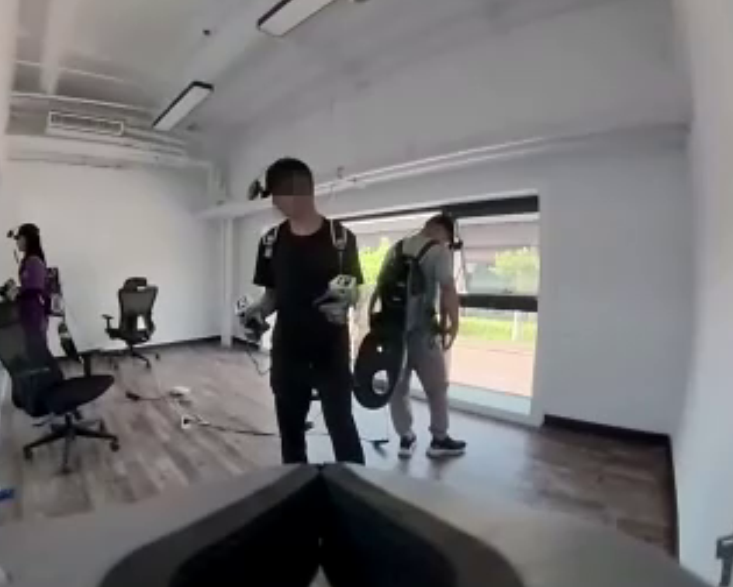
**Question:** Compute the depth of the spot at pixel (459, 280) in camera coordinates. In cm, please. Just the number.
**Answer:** 333.6

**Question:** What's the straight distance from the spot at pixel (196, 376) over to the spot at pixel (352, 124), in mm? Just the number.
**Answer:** 3328

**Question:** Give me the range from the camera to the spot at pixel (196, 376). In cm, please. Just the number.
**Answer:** 368.7

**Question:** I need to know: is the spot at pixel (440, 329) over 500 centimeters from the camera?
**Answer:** No.

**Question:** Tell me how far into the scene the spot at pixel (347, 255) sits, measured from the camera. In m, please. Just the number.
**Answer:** 1.553

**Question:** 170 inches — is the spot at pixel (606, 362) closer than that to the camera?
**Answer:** Yes.

